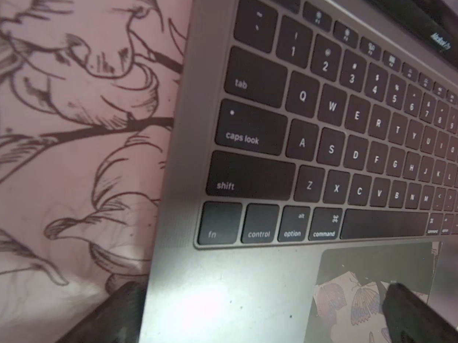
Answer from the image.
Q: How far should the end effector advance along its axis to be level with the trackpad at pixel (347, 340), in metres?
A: 0.028 metres ahead.
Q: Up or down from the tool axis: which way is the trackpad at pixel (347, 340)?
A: Move the gripper down.
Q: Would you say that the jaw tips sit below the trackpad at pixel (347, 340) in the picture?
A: No.
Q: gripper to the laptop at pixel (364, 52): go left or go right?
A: The answer is right.
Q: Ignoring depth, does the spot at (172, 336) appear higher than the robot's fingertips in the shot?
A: No.
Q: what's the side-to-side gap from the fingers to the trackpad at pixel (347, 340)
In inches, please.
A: Just about 2.0 inches right.
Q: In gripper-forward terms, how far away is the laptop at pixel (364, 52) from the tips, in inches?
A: Approx. 2.7 inches.
